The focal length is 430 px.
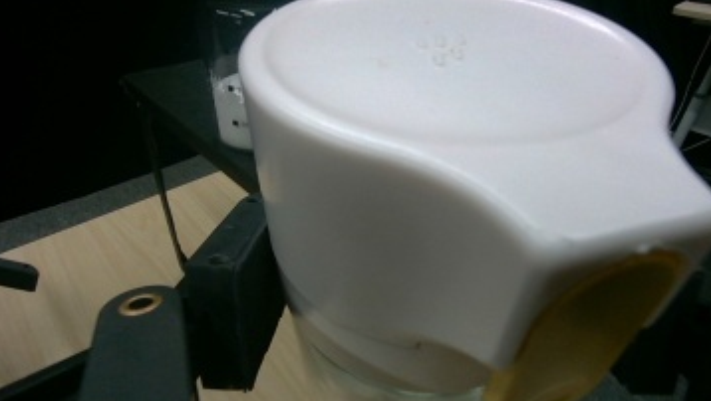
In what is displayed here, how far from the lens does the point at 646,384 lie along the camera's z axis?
0.07m

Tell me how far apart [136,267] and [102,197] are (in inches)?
38.86

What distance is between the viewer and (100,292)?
43.1cm

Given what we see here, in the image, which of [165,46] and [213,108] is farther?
[165,46]

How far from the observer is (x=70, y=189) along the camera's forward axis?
1.25 m

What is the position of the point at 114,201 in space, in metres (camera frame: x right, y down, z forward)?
(-0.697, 0.002, 1.286)

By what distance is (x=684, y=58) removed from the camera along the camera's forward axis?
168.5cm

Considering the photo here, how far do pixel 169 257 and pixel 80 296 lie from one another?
85 mm

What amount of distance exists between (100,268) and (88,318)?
2.58 inches

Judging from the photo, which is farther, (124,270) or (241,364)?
(124,270)

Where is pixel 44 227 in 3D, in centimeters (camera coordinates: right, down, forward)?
(-82.8, 7.1, 119.4)

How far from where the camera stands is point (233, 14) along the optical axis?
209mm

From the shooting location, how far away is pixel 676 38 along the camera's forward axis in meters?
1.70

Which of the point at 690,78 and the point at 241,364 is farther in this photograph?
the point at 690,78

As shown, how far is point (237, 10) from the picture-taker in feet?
0.68

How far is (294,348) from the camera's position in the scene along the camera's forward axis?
14.82 inches

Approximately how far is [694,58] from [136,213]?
2069mm
